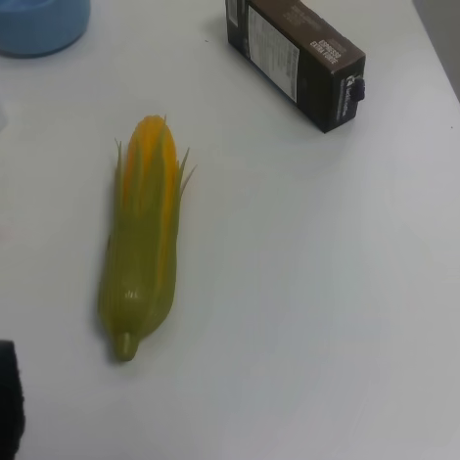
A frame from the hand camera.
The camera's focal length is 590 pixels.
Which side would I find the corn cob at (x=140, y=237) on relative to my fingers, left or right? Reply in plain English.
Hmm, left.
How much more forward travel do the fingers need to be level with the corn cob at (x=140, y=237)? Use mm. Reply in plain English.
Approx. 254 millimeters.
